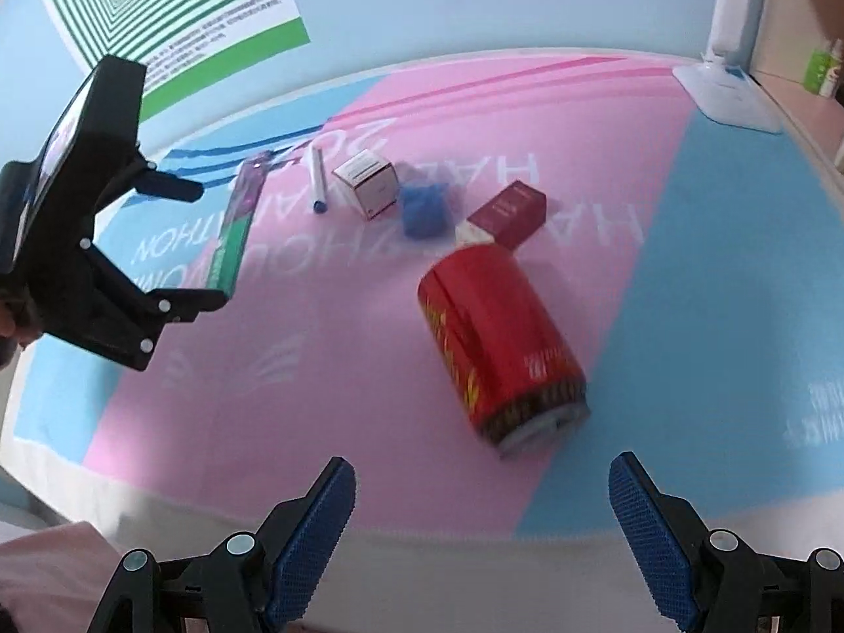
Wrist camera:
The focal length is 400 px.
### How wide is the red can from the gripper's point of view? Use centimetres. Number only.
5.9

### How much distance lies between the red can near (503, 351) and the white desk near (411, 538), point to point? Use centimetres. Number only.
12.4

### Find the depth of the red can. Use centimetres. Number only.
18.8

